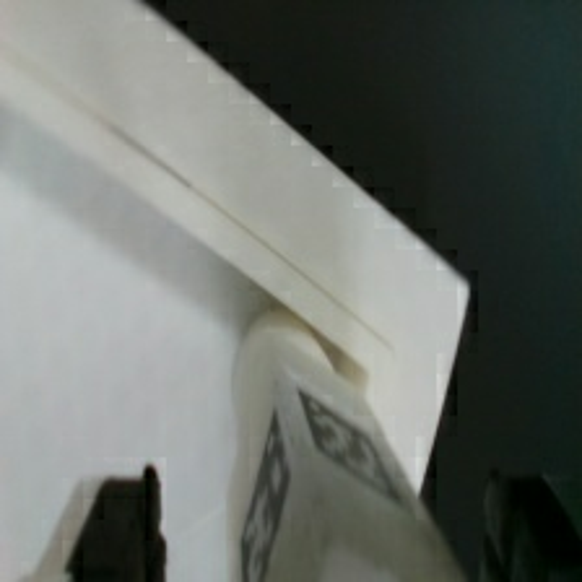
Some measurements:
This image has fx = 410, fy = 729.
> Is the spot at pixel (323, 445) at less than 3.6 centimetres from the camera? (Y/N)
N
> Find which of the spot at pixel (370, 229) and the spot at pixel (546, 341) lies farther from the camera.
the spot at pixel (546, 341)
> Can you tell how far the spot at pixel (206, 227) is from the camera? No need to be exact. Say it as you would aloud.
eleven centimetres
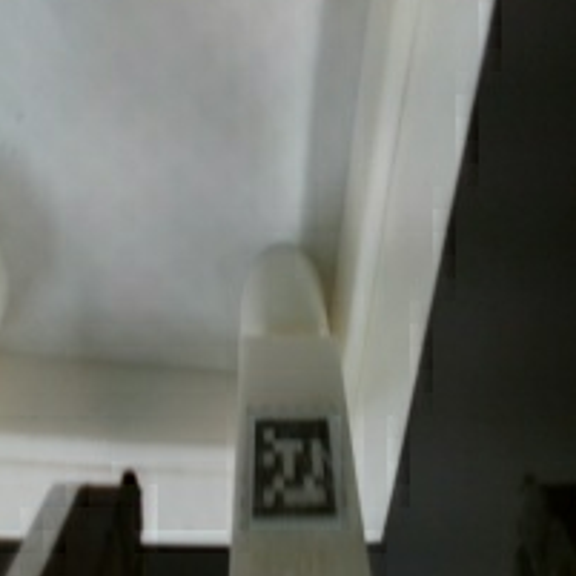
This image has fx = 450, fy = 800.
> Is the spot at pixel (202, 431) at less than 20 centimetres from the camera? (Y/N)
Y
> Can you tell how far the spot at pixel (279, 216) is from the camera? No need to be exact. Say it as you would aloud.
sixteen centimetres
